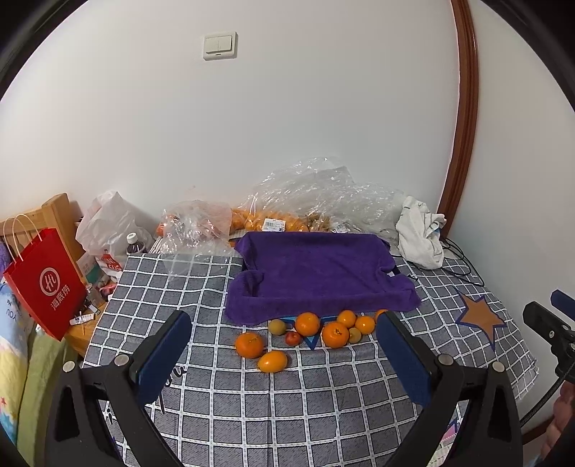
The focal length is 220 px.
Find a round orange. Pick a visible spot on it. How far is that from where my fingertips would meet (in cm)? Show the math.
Where the fingertips would meet: at (283, 306), depth ~ 13.1 cm
Round orange: at (306, 325), depth ~ 32.8 cm
Ahead = object depth - fingertip depth = 32.8 - 13.1 = 19.7 cm
Right of the fingertips ~ 3.5 cm
Down from the fingertips ~ 8.4 cm
Straight-line distance = sqrt(ahead**2 + right**2 + down**2) = sqrt(19.7**2 + 3.5**2 + 8.4**2) = 21.7 cm
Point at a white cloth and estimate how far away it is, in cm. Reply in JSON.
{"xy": [418, 226], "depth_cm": 50.0}
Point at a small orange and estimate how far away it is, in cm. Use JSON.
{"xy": [364, 323], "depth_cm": 33.4}
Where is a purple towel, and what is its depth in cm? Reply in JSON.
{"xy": [324, 274], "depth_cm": 45.5}
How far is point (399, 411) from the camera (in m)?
0.218
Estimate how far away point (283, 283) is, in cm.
42.7
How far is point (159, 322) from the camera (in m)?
0.324
